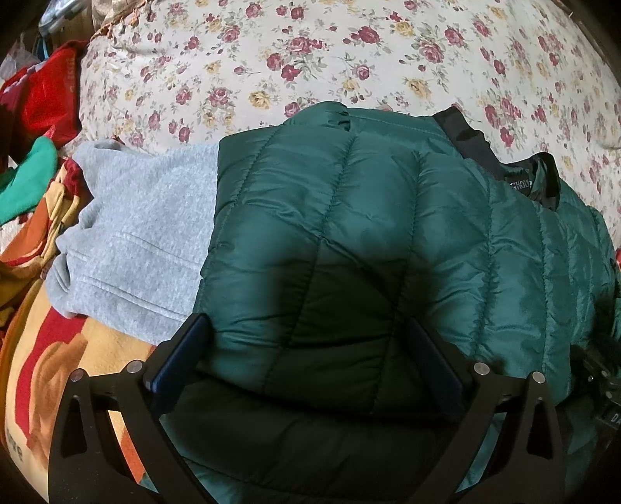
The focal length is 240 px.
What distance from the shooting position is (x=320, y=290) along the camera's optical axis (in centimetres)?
10.1

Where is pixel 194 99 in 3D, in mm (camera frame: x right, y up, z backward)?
(-146, 200, -236)

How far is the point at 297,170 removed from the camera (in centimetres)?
12.7

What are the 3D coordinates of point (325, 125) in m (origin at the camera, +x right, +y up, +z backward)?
(0.013, 0.096, -0.160)

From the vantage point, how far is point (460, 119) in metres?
0.152

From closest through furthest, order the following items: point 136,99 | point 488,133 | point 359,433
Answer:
point 359,433 < point 488,133 < point 136,99

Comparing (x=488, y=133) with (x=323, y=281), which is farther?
(x=488, y=133)

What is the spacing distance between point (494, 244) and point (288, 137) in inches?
5.63

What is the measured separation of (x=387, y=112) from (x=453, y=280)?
147 millimetres

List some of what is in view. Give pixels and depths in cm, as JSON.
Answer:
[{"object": "grey sweatshirt", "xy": [136, 240], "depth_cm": 15.2}, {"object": "floral bedspread", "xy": [349, 50], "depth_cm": 18.8}, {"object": "dark green quilted puffer jacket", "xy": [368, 232], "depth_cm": 11.0}]

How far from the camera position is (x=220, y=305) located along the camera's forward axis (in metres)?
0.103

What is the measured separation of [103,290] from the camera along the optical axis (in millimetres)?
122

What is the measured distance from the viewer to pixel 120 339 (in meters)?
0.120

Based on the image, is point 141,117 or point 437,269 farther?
point 141,117

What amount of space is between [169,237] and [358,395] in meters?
0.174

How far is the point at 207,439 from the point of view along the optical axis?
0.228 feet

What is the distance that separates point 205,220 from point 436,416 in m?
0.210

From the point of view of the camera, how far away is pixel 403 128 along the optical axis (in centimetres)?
15.8
